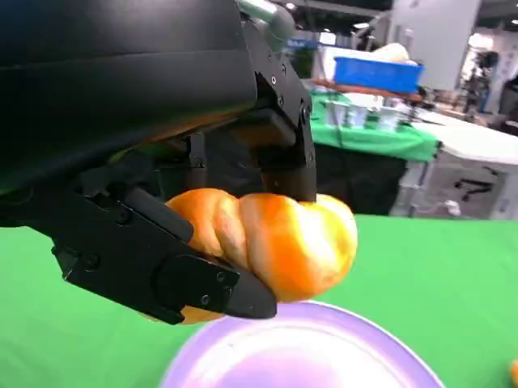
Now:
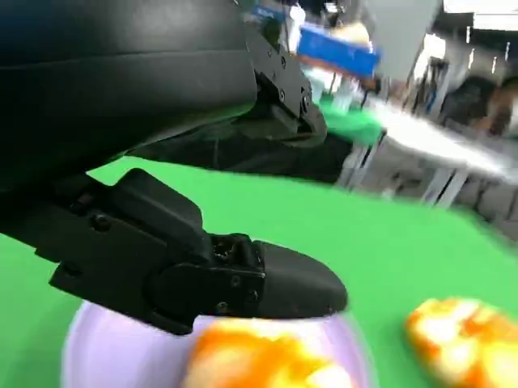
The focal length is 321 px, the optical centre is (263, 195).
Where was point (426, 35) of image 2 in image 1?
[471, 36]
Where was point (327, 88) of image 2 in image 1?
[370, 111]
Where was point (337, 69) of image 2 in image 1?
[377, 92]
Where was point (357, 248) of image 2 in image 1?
[431, 283]
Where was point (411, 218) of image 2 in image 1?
[488, 239]
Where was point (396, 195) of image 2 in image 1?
[461, 207]
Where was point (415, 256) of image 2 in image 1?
[502, 286]
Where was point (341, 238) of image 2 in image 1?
[411, 273]
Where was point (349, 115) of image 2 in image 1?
[397, 133]
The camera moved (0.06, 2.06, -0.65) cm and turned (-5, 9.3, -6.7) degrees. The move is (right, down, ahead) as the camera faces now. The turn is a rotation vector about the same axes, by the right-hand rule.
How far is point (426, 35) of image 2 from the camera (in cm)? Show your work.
Match in image 1: (471, 36)
Lens distortion: small
Without the rotation = (471, 36) rotated by (5, -9.3, 6.7) degrees = (428, 38)
Shift in y = 38 - 35 = 3 px, too small to triangulate
Estimated depth ≈ 112.3 cm
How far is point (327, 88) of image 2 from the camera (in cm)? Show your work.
Match in image 1: (370, 111)
Lens distortion: small
Without the rotation = (370, 111) rotated by (5, -9.3, 6.7) degrees = (327, 95)
Shift in y = 95 - 88 = 7 px, too small to triangulate
Estimated depth ≈ 92.7 cm
